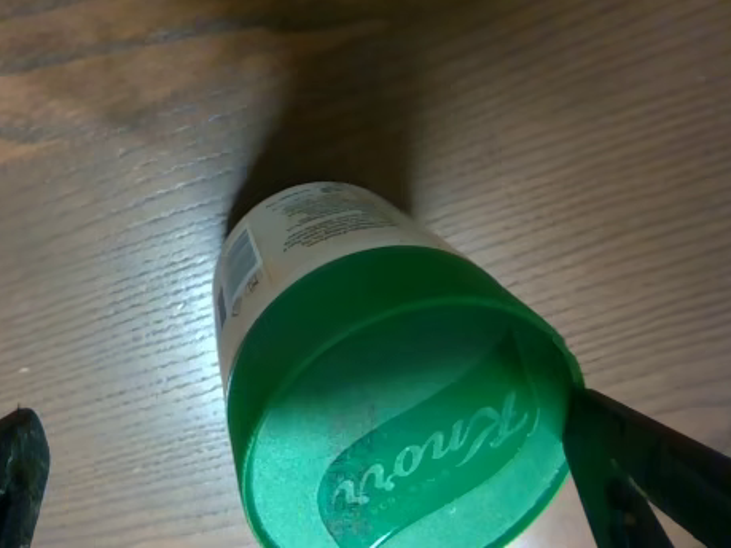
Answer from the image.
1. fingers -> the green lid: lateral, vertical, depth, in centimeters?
right: 1.9 centimetres; up: 1.6 centimetres; forward: 0.1 centimetres
